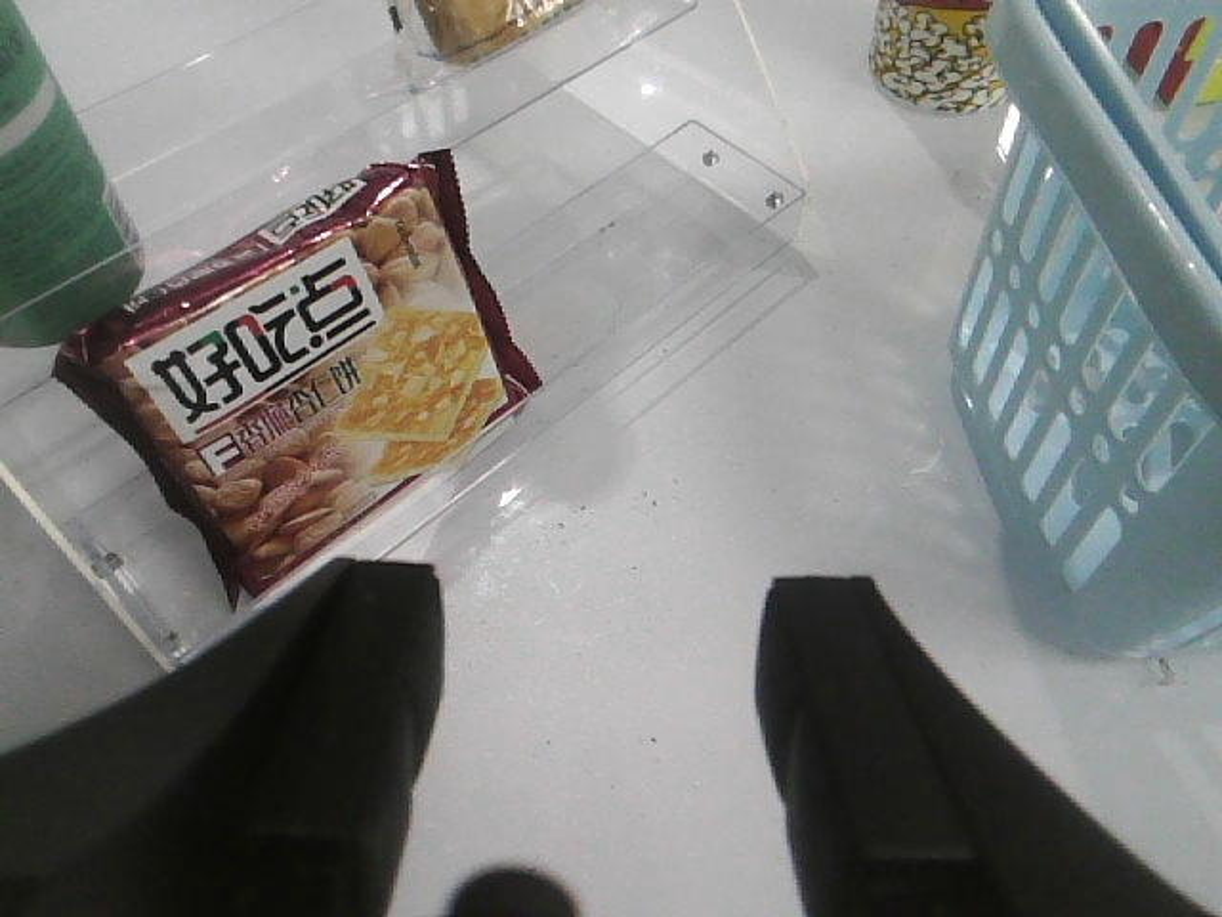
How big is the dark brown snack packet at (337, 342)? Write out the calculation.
Actual size ≈ 13.4 cm
Opposite edges: (153, 473), (468, 250)
Size in pixels = sqrt((468 - 153)^2 + (473 - 250)^2) = 386 px
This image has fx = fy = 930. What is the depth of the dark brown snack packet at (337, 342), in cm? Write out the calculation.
Depth = focal length * actual size / size in pixels = 930 * 13.4 / 386 = 32.3 cm
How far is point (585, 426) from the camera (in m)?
0.423
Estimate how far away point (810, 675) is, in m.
0.093
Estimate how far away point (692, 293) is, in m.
0.470
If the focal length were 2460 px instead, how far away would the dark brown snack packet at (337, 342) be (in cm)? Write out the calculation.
Depth = focal length * actual size / size in pixels = 2460 * 13.4 / 386 = 85.4 cm
